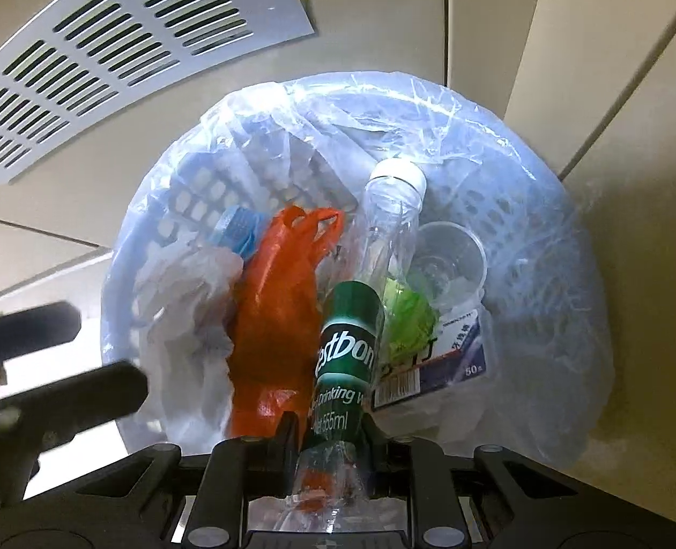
**Question:** Please estimate how far the spot at column 222, row 464 lies from the spot at column 536, row 241. I need it in mm.
**Answer:** 161 millimeters.

**Question:** The spot at column 327, row 322 or the spot at column 301, row 270: which one is nearer the camera?
**Answer:** The spot at column 327, row 322.

**Question:** How far is it from the spot at column 559, row 139 over to the spot at column 301, row 270 (mm)?
**Answer:** 144 millimeters.

